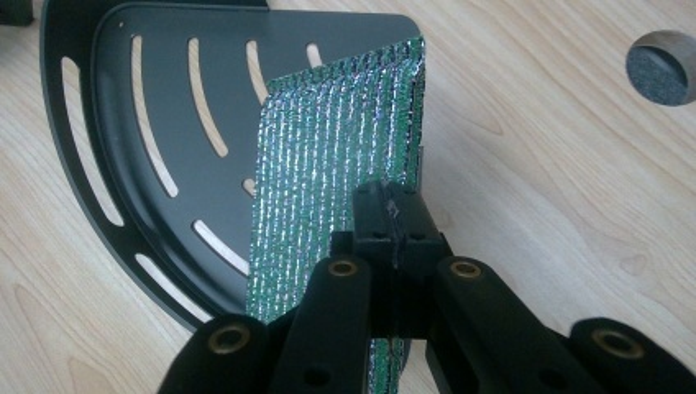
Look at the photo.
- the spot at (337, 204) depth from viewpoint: 13.9 cm
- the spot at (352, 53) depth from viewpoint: 23.1 cm
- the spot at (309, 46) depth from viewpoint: 23.4 cm
